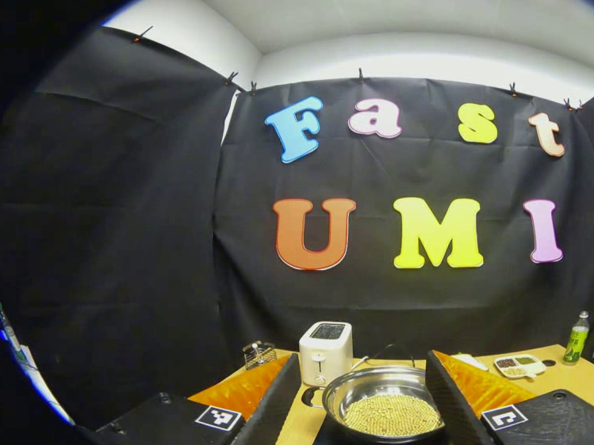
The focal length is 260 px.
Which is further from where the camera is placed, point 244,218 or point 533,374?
point 244,218

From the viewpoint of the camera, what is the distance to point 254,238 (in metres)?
0.982

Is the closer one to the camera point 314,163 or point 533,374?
point 533,374

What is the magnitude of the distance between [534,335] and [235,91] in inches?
76.53

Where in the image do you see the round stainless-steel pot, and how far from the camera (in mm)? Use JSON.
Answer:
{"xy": [383, 402], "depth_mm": 359}

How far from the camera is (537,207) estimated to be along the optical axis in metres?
0.643

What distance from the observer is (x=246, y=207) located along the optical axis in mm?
1035

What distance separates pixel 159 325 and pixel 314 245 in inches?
25.50

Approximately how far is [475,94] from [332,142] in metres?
0.753

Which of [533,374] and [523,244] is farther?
[523,244]

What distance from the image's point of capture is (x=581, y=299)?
45.2cm

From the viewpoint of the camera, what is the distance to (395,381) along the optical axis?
1.304 ft

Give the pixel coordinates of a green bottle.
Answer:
[576,339]

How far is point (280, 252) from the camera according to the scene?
940 mm

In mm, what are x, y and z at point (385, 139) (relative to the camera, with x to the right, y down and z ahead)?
(338, -392, 939)

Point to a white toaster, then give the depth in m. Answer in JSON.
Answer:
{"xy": [325, 351], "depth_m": 0.526}

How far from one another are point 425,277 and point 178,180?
976 millimetres

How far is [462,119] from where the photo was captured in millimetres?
844

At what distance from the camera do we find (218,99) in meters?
1.035

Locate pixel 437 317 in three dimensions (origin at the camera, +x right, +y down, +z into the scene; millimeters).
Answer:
(467, 374, 711)
